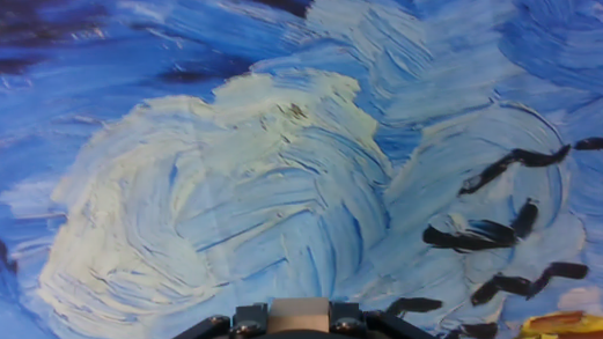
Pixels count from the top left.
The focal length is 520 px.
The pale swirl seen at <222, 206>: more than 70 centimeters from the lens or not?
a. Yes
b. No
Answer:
b. No
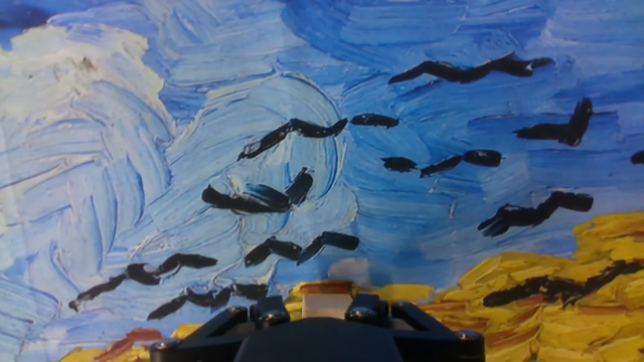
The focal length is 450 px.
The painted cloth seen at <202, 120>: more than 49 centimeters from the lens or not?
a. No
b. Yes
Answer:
a. No
